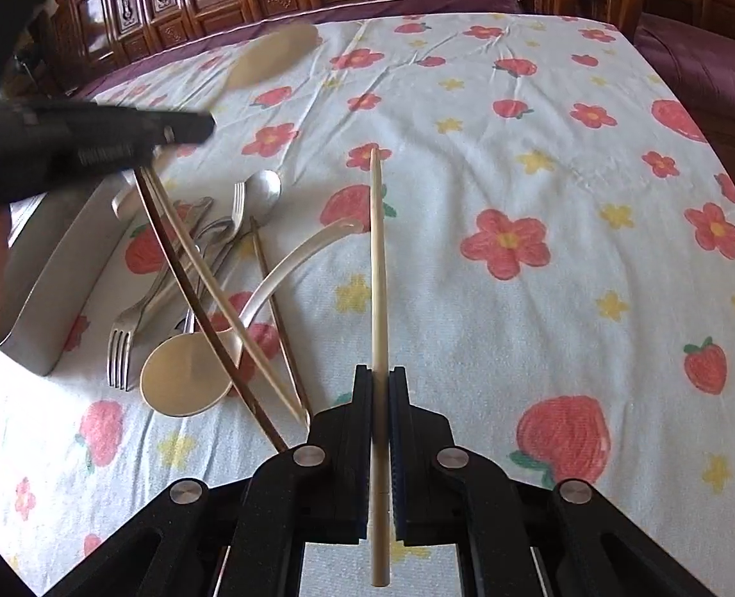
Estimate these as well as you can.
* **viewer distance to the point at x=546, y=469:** 158 mm
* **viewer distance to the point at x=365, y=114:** 342 mm
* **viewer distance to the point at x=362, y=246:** 252 mm
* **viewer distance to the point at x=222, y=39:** 1003 mm
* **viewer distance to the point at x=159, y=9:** 1071 mm
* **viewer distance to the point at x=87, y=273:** 282 mm
